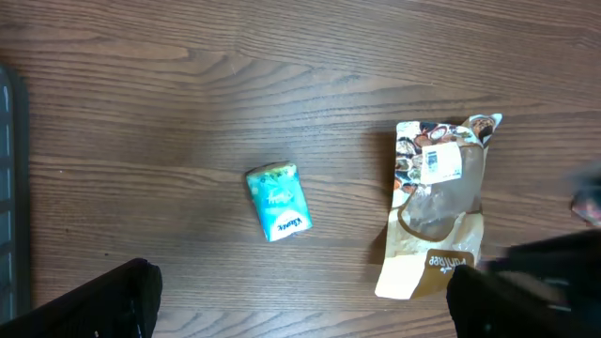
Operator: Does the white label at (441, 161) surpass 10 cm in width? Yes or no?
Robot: no
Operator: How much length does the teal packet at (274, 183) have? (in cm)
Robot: 7.5 cm
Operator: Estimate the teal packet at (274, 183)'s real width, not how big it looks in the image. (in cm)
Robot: 4.9 cm
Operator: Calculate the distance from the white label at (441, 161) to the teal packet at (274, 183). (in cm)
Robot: 18.0 cm
